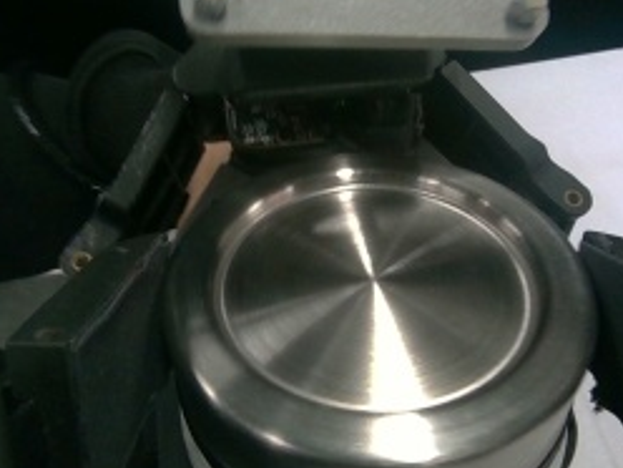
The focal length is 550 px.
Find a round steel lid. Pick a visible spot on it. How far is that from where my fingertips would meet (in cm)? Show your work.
Where the fingertips would meet: at (366, 265), depth ≈ 11.2 cm
Round steel lid: at (380, 328), depth ≈ 7.8 cm
Forward = object depth − fingertip depth = 7.8 − 11.2 = -3.4 cm
Right of the fingertips ≈ -0.1 cm
Down from the fingertips ≈ 0.7 cm
Distance = √(forward² + right² + down²) = √((-3.4)² + (-0.1)² + 0.7²) = 3.5 cm
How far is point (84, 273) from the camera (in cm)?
8.0
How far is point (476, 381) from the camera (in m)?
0.072
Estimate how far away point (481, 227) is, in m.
0.091
